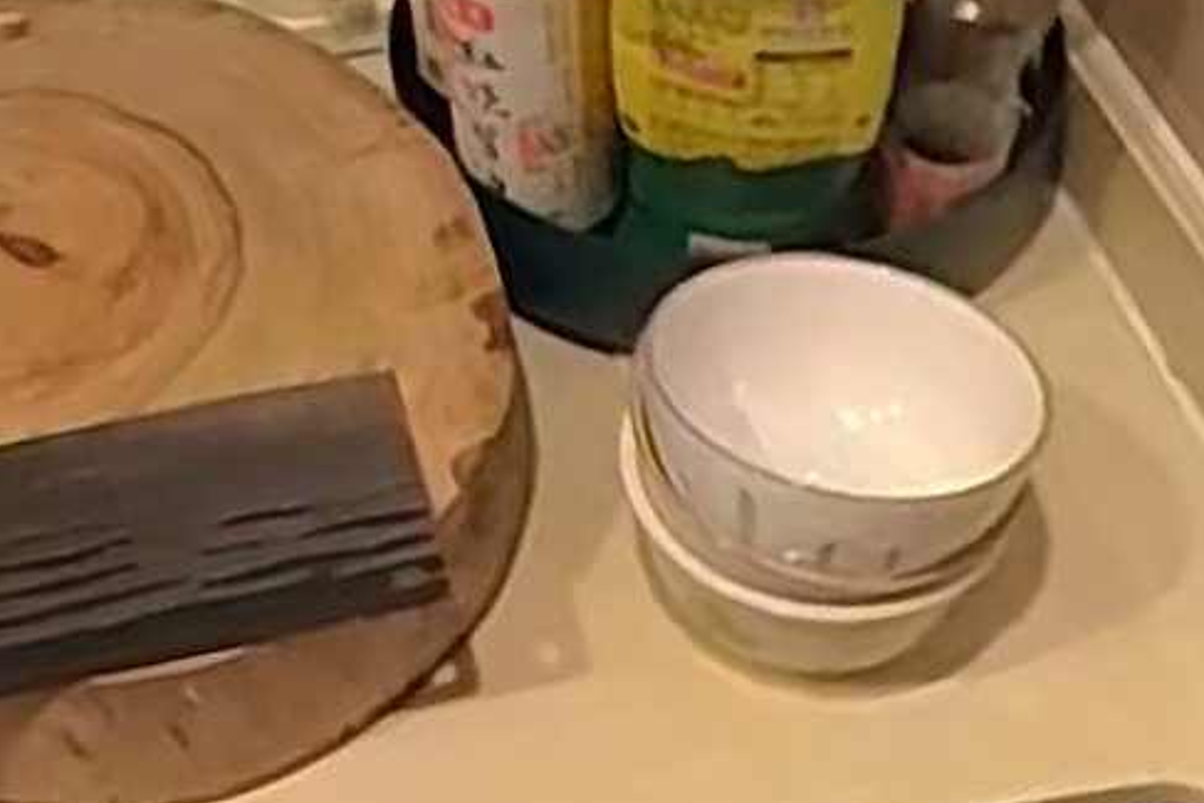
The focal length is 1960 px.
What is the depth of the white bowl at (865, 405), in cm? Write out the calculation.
Endpoints: (637, 424), (1050, 424)
Physical size ~ 13.3 cm
Apparent size = 1050 - 637 = 413 px
Depth = focal length * physical size / apparent size = 1960 * 13.3 / 413 = 63.1 cm
